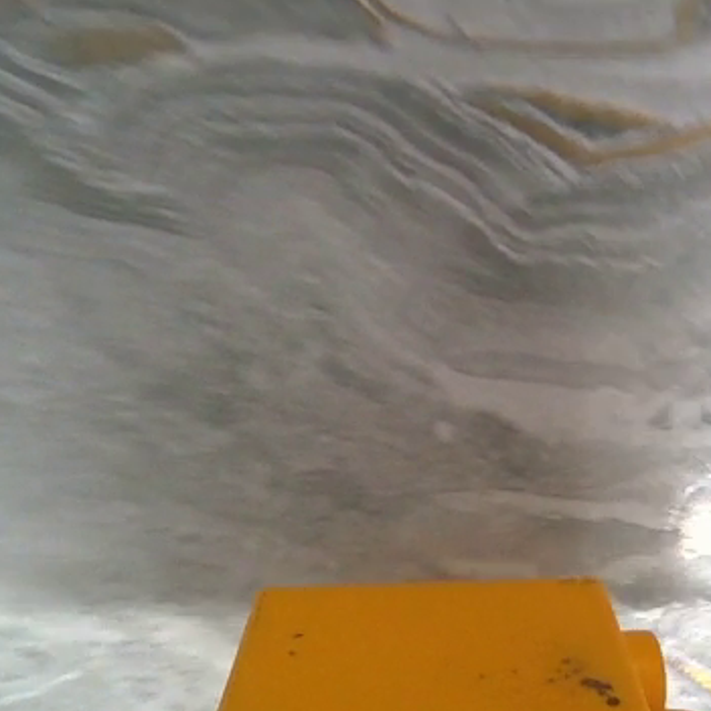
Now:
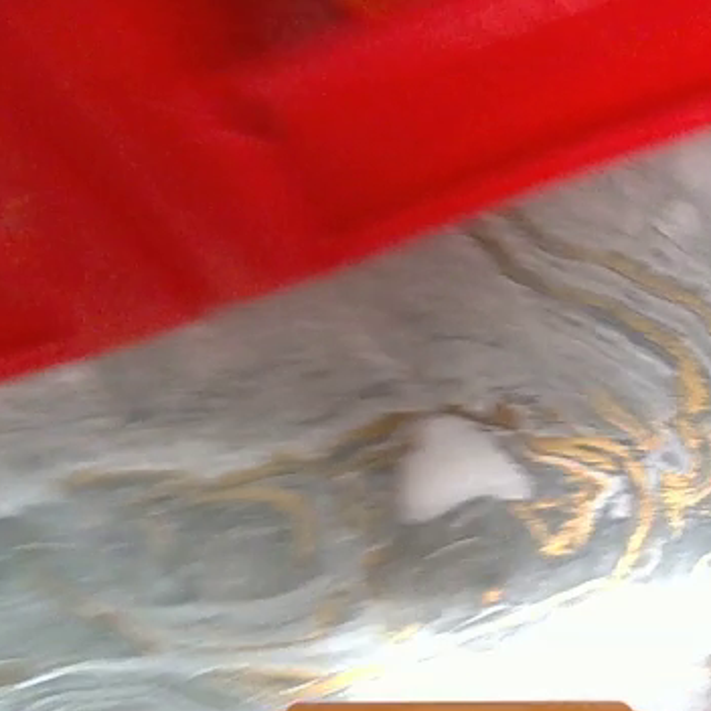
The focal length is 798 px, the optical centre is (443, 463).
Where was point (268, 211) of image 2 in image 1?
out of view
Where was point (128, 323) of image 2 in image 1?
out of view
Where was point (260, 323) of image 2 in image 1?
out of view
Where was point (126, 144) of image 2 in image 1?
out of view
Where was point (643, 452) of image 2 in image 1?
out of view
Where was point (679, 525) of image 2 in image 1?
out of view
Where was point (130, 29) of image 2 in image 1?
out of view
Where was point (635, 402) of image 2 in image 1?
out of view
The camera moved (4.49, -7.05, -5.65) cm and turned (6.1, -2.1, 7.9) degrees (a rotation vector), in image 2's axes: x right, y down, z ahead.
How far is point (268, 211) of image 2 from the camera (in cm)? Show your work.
Same point in image 1: out of view, so can't triangulate
Estimated depth ~ 8.6 cm
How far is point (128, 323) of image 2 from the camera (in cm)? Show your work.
Same point in image 1: out of view, so can't triangulate
Estimated depth ~ 9.5 cm
